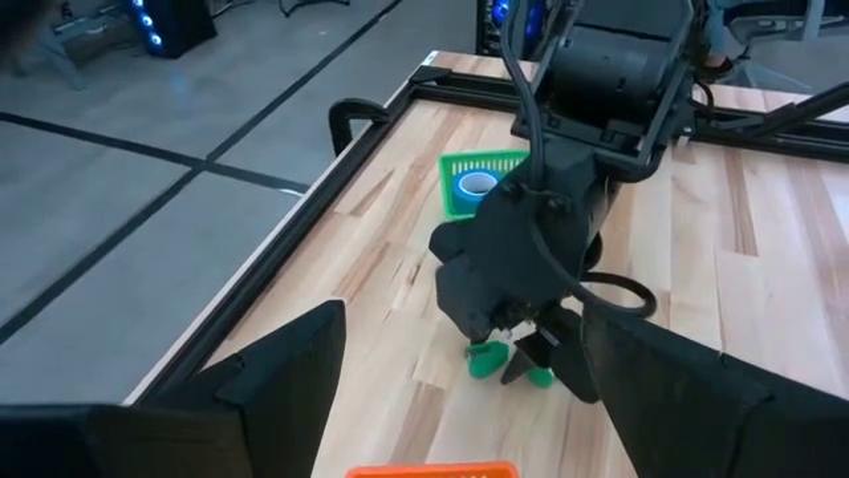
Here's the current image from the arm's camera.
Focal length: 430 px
Input: How far left or right should I steer the arm to line up with the green basket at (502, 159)? Answer in a sentence.
Output: The arm's lateral step to align the jaws with the green basket is 7.9 cm to the right.
Input: What forward advance puts the fingertips level with the green basket? Answer in a sentence.
Output: Along the tool axis, the green basket sits beyond the tool tip by 43.0 cm.
